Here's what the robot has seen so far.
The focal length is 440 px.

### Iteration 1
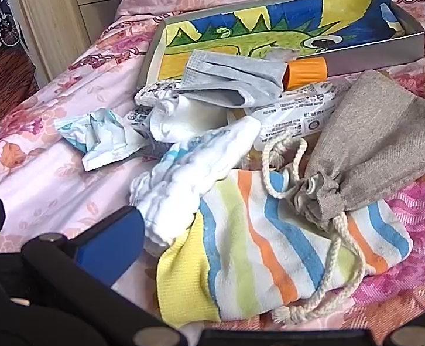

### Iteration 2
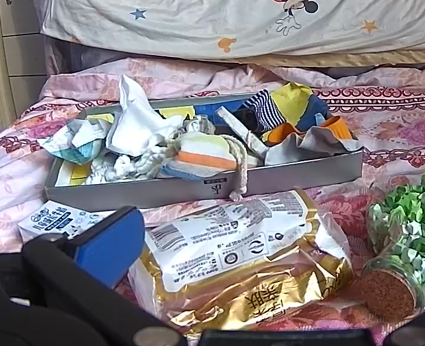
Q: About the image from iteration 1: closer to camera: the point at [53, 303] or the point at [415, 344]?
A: point at [415, 344]
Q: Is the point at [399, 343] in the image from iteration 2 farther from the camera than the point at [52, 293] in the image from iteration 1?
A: no
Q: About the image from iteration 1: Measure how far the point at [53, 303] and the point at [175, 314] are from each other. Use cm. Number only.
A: 18.0
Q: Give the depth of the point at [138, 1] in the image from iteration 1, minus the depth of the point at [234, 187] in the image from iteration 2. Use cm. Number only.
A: 34.9
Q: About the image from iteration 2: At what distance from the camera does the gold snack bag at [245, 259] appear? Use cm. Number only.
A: 29.9
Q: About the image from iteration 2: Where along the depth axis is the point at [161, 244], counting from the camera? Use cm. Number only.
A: 30.5
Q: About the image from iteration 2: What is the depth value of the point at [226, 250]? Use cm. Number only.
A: 30.4
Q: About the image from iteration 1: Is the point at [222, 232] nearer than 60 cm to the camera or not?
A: yes
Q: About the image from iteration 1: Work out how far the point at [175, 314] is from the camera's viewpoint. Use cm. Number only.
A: 25.2
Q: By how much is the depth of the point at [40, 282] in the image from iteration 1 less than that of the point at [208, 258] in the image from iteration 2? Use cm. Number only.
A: 21.8
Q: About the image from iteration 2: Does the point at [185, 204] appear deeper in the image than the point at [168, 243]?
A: yes
